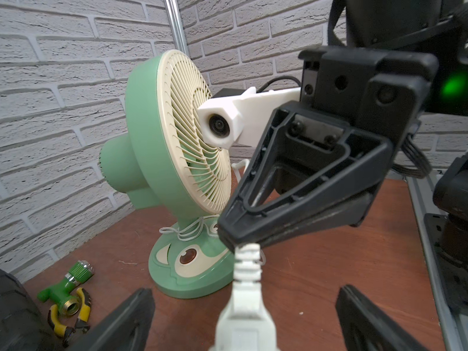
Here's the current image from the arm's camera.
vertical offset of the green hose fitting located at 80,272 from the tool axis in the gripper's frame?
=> Go 231 millimeters down.
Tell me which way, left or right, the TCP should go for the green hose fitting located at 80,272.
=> The answer is left.
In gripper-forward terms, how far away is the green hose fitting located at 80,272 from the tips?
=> Looks like 198 millimeters.
